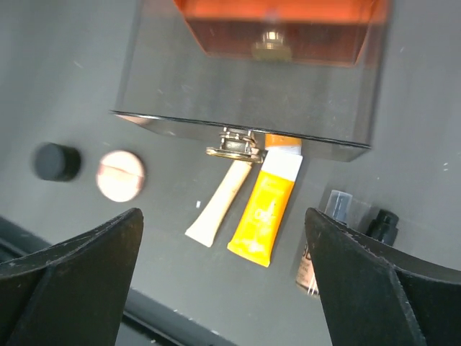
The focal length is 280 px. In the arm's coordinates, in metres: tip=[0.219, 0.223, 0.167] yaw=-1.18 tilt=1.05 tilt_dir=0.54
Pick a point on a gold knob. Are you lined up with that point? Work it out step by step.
Gold knob: at (234, 144)
Going straight down, the gripper lands at: (259, 217)
Offset right in the image ≈ -0.003 m
Offset up in the image ≈ 0.048 m
Image right, in the arm's axes = (cos(yaw), sin(yaw)) = (cos(-1.18), sin(-1.18)) = (0.381, -0.925)
Image up, in the arm's axes = (-sin(yaw), cos(yaw)) = (0.925, 0.381)
Move = offset right × image right + offset up × image up = -0.003 × (0.381, -0.925) + 0.048 × (0.925, 0.381) = (0.043, 0.021) m
Target = tip + move = (0.219, 0.223) + (0.043, 0.021) = (0.262, 0.244) m
Distance to move = √(0.043² + 0.021²) = 0.048 m
Lined up (within 0.02 m)? 0.048 ≥ 0.02, so no
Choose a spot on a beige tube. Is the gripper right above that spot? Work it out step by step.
Beige tube: at (223, 202)
Going straight down, the gripper lands at: (259, 217)
Offset right in the image ≈ -0.038 m
Offset up in the image ≈ 0.016 m
Image right, in the arm's axes = (cos(yaw), sin(yaw)) = (cos(-1.18), sin(-1.18)) = (0.381, -0.925)
Image up, in the arm's axes = (-sin(yaw), cos(yaw)) = (0.925, 0.381)
Move = offset right × image right + offset up × image up = -0.038 × (0.381, -0.925) + 0.016 × (0.925, 0.381) = (0.000, 0.041) m
Target = tip + move = (0.219, 0.223) + (0.000, 0.041) = (0.219, 0.264) m
Distance to move = √(0.000² + 0.041²) = 0.041 m
Lined up (within 0.02 m)? 0.041 ≥ 0.02, so no
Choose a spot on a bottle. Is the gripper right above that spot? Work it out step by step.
Bottle: at (305, 275)
Going straight down, the gripper lands at: (259, 217)
Offset right in the image ≈ 0.042 m
Offset up in the image ≈ -0.052 m
Image right, in the arm's axes = (cos(yaw), sin(yaw)) = (cos(-1.18), sin(-1.18)) = (0.381, -0.925)
Image up, in the arm's axes = (-sin(yaw), cos(yaw)) = (0.925, 0.381)
Move = offset right × image right + offset up × image up = 0.042 × (0.381, -0.925) + (-0.052) × (0.925, 0.381) = (-0.032, -0.059) m
Target = tip + move = (0.219, 0.223) + (-0.032, -0.059) = (0.187, 0.164) m
Distance to move = √((-0.032)² + (-0.059)²) = 0.067 m
Lined up (within 0.02 m)? 0.067 ≥ 0.02, so no
